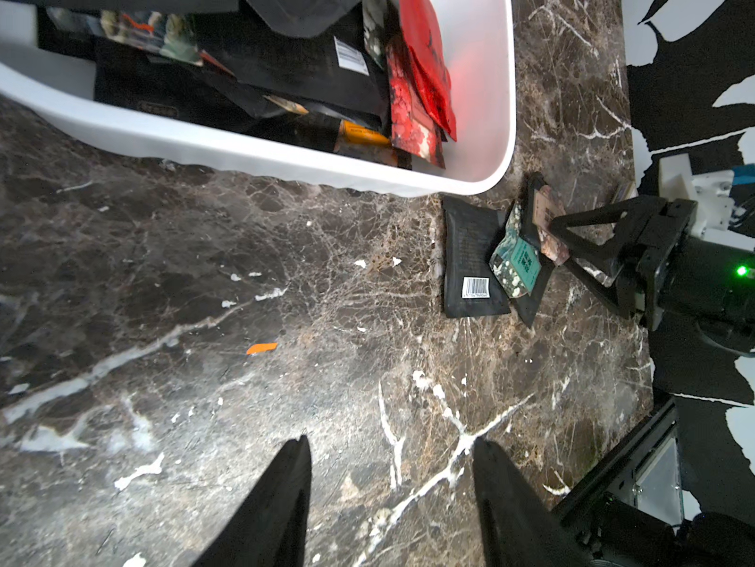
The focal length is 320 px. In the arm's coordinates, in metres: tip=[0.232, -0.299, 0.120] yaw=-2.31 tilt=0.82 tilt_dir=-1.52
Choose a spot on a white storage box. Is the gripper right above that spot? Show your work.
White storage box: pixel (177, 138)
Where the gripper would land: (288, 384)
Gap right in the picture ≈ -0.057 m
Gap up in the picture ≈ 0.090 m
Picture right, in the arm's axes = (cos(yaw), sin(yaw)) = (cos(-2.31), sin(-2.31)) = (-0.674, -0.739)
Picture up, in the arm's axes = (-sin(yaw), cos(yaw)) = (0.739, -0.674)
Move = gap right · picture right + gap up · picture up = -0.057 · (-0.674, -0.739) + 0.090 · (0.739, -0.674) = (0.105, -0.019) m
Target = tip + move = (0.232, -0.299) + (0.105, -0.019) = (0.337, -0.318) m
Distance to move = √(0.105² + (-0.019)²) = 0.107 m
Lined up (within 0.02 m)? 0.107 ≥ 0.02, so no
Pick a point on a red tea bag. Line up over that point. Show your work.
Red tea bag: pixel (425, 20)
Where the gripper would land: (288, 384)
Gap right in the picture ≈ 0.053 m
Gap up in the picture ≈ 0.189 m
Picture right, in the arm's axes = (cos(yaw), sin(yaw)) = (cos(-2.31), sin(-2.31)) = (-0.674, -0.739)
Picture up, in the arm's axes = (-sin(yaw), cos(yaw)) = (0.739, -0.674)
Move = gap right · picture right + gap up · picture up = 0.053 · (-0.674, -0.739) + 0.189 · (0.739, -0.674) = (0.104, -0.167) m
Target = tip + move = (0.232, -0.299) + (0.104, -0.167) = (0.336, -0.466) m
Distance to move = √(0.104² + (-0.167)²) = 0.197 m
Lined up before the move (within 0.02 m)? 0.197 ≥ 0.02, so no
